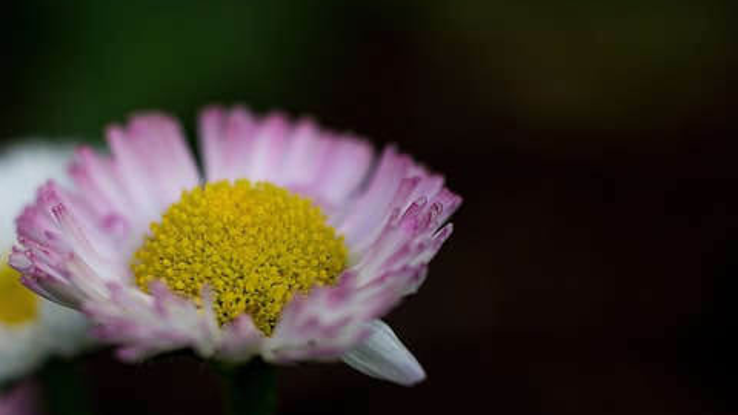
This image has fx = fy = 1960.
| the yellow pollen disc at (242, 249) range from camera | 114 millimetres |
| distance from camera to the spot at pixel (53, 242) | 107 millimetres |
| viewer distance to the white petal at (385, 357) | 107 millimetres |
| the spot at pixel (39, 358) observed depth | 135 millimetres |
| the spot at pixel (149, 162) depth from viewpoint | 123 millimetres |
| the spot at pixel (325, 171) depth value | 125 millimetres |
